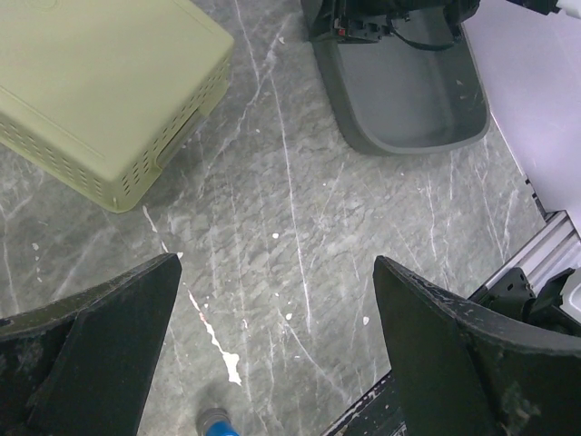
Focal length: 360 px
Work out whether the spot at pixel x=197, y=339 or the spot at pixel x=486, y=283 is the more distant one.

spot at pixel x=486, y=283

Is the spot at pixel x=224, y=275 out past 60 cm from the camera?

No

Looking at this photo, what's the depth of the spot at pixel x=194, y=123? Answer in centimetres. No need to be exact. Digits only.

39

